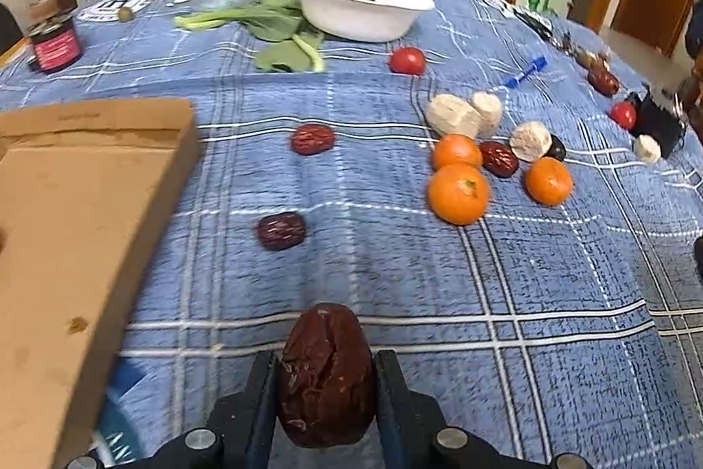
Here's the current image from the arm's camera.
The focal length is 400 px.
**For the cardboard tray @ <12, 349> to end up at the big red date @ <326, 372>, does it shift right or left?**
Right.

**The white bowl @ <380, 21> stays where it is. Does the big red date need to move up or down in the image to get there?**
Up.

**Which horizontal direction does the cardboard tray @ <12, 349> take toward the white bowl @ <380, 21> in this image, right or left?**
Right.

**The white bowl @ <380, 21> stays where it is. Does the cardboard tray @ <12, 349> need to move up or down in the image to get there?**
Up.

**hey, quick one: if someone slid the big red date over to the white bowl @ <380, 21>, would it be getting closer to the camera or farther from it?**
Farther.

